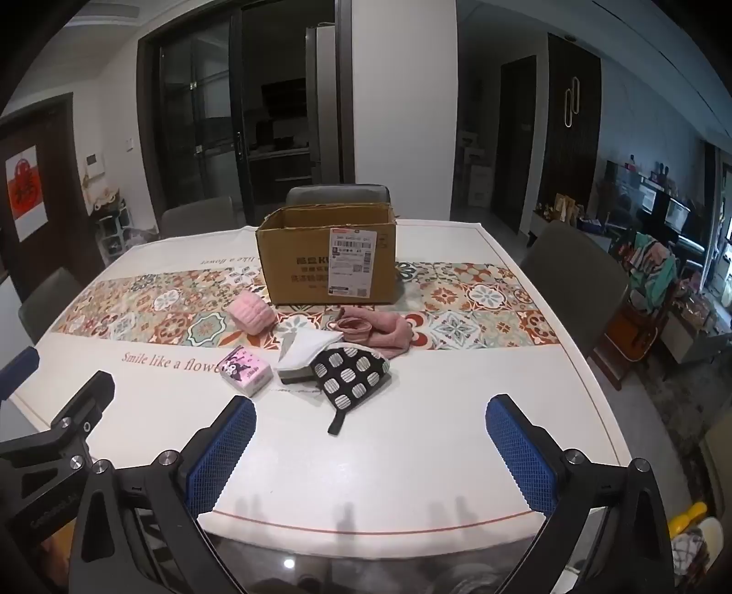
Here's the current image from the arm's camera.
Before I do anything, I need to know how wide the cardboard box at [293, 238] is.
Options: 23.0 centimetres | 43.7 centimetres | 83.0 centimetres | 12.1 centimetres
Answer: 23.0 centimetres
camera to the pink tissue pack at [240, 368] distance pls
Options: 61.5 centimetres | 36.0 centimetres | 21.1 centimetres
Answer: 36.0 centimetres
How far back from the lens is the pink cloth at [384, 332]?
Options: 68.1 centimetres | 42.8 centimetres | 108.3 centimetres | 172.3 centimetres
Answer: 42.8 centimetres
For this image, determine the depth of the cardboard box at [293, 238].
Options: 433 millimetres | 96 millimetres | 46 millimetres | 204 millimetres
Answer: 433 millimetres
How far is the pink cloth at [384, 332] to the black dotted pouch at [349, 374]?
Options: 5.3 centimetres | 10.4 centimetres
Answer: 10.4 centimetres
